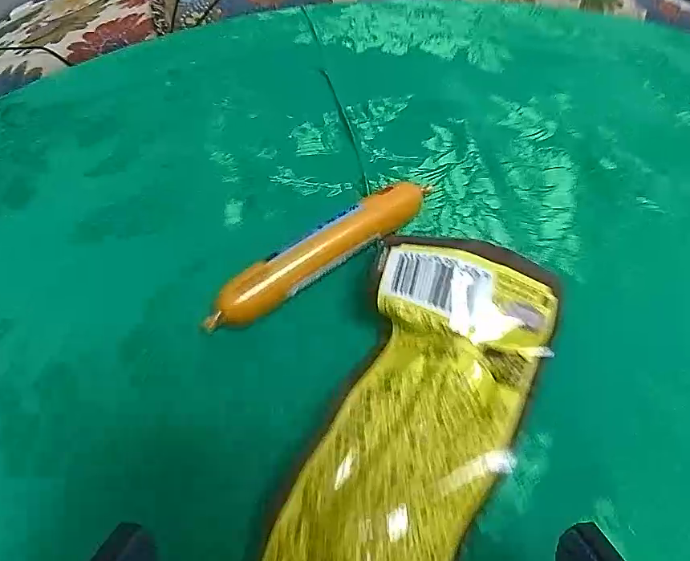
Find the distance between the spot at pixel (594, 421) and the camera. In cm, please. A rough figure will do.
14cm
The spot at pixel (302, 137): how much farther than the spot at pixel (526, 493)? In cm, please. A rough figure will do.
11cm
How far from the camera would you say the spot at pixel (590, 544) is? In cm, please. A rough figure will do.
8cm
What's the camera depth reading for the spot at pixel (591, 138)? In cm, please. A rough figure will do.
24cm
From where this photo was taken, how far away is the spot at pixel (565, 388)? In cm, please. A rough figure will do.
15cm
Range to the spot at pixel (625, 281)? In cm, please. A rough figure will do.
18cm
how far is it the spot at pixel (302, 137) to the spot at pixel (565, 388)
In cm, please. A rough figure will do.
16cm
